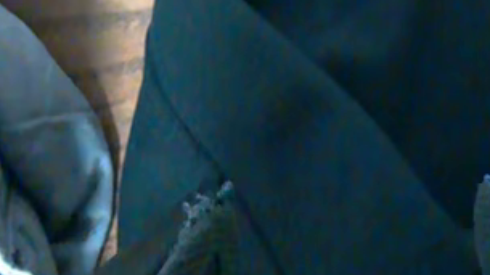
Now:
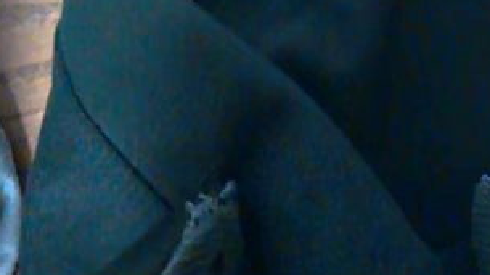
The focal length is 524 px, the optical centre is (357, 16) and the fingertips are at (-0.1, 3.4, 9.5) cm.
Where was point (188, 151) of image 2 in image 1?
[244, 135]
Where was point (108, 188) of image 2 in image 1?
[183, 166]
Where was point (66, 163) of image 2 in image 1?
[152, 143]
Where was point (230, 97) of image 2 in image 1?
[278, 90]
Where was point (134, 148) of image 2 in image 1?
[204, 133]
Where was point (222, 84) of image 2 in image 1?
[272, 79]
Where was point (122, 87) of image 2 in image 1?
[196, 82]
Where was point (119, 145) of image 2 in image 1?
[193, 130]
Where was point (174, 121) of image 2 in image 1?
[234, 110]
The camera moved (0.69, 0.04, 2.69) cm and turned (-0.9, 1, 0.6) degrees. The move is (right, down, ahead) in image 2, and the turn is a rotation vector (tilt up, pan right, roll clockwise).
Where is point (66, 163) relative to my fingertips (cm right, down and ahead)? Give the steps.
In image 1: (152, 143)
Lens distortion: small
With the camera's turn undone = (152, 143) rotated by (0.9, -1, -0.6) degrees = (143, 137)
Parallax in x = 143 - 66 = 77 px
Pixels from centre = 143 - 357 = -214 px
Depth = (focal length * move right - pixels from centre * move ahead) / parallax = (524 * 0.69 - (-214) * 2.69) / 77 = (361.56 - (-575.66)) / 77 = 937.22 / 77 = 12.2 cm
Right of the camera = (x - centre x) * depth / focal length = (66 - 357) * 12.2 / 524 = -6.8 cm
Down from the camera = (y - centre y) * depth / focal length = (163 - 16) * 12.2 / 524 = 3.4 cm
Offset = (right, down, depth) - fingertips = (-6.8, 3.4, 12.2) - (-0.1, 3.4, 9.5) = (-6.7, 0.0, 2.7) cm
Between the fingers? no
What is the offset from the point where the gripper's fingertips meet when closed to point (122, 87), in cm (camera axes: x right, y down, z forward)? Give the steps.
In image 1: (196, 82)
Lens distortion: small
With the camera's turn undone = (196, 82) rotated by (0.9, -1, -0.6) degrees = (187, 76)
Parallax in x = 187 - 122 = 65 px
Pixels from centre = 187 - 357 = -170 px
Depth = (focal length * move right - pixels from centre * move ahead) / parallax = (524 * 0.69 - (-170) * 2.69) / 65 = (361.56 - (-457.3)) / 65 = 818.86 / 65 = 12.6 cm
Right of the camera = (x - centre x) * depth / focal length = (122 - 357) * 12.6 / 524 = -5.7 cm
Down from the camera = (y - centre y) * depth / focal length = (87 - 16) * 12.6 / 524 = 1.7 cm
Offset = (right, down, depth) - fingertips = (-5.7, 1.7, 12.6) - (-0.1, 3.4, 9.5) = (-5.6, -1.7, 3.1) cm
Between the fingers? no
